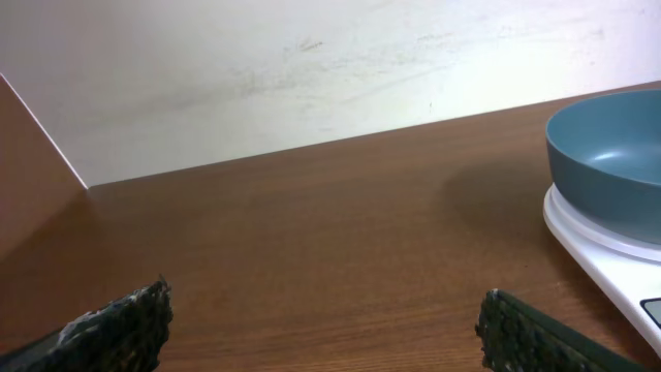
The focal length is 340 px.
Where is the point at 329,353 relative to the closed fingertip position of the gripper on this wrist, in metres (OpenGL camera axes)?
(0.000, -0.098, -0.168)

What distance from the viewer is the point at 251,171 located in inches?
22.68

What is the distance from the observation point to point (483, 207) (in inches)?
14.68

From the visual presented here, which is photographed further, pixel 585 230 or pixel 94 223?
pixel 94 223

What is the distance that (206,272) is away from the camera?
377 mm

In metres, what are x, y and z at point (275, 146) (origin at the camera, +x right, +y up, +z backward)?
(-0.105, 0.076, -0.632)

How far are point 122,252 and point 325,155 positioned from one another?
329 millimetres

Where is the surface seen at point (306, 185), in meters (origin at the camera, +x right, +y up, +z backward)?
(-0.036, 0.001, -0.495)

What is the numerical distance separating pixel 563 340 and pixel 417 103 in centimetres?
55.8

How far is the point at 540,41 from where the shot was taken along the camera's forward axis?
1.740 ft

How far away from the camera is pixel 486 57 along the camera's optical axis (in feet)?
1.787

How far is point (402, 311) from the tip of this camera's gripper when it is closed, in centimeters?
21.0

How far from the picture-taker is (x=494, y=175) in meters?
0.421

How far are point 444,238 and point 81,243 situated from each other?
1.660 feet

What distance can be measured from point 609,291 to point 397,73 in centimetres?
42.5

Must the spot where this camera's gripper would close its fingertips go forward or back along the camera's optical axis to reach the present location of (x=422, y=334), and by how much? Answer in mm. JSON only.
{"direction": "forward", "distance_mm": 165}

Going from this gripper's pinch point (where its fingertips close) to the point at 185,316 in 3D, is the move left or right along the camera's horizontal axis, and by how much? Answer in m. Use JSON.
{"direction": "left", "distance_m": 0.142}

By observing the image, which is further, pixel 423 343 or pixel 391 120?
pixel 391 120

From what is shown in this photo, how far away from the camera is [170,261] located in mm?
406

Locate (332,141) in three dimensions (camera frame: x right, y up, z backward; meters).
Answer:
(0.002, 0.083, -0.616)

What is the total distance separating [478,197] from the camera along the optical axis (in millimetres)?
389

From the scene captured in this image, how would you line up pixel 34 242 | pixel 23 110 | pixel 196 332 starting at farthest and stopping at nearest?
pixel 23 110 → pixel 34 242 → pixel 196 332

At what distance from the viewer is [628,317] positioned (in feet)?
0.743

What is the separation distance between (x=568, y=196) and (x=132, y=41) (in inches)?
24.84

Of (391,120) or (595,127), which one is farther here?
(391,120)

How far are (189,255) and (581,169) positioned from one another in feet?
1.324

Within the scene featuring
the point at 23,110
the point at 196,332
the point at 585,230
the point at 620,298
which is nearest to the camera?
the point at 620,298
